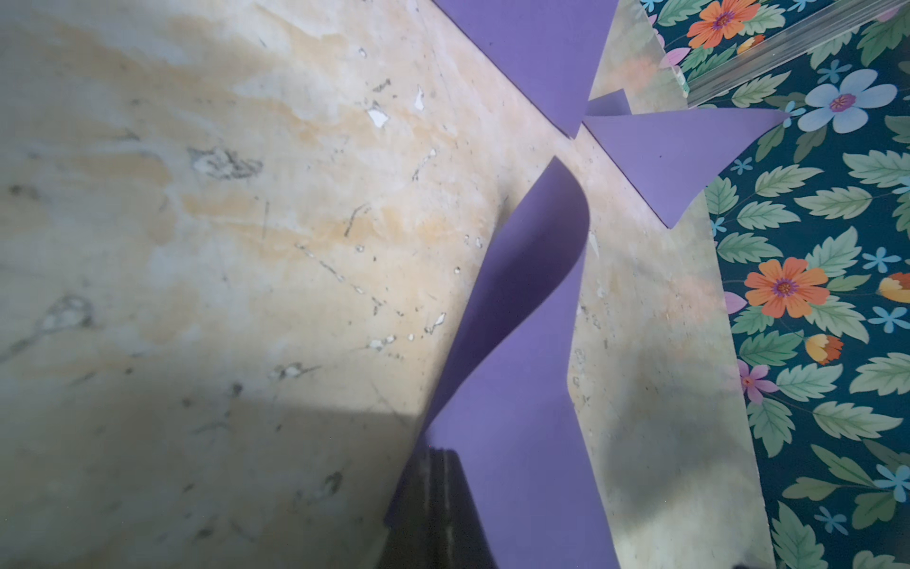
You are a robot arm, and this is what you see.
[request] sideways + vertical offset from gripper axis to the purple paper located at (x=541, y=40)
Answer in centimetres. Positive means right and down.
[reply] [5.3, -12.0]
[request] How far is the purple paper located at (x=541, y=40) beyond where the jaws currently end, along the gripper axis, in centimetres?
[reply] 14.1
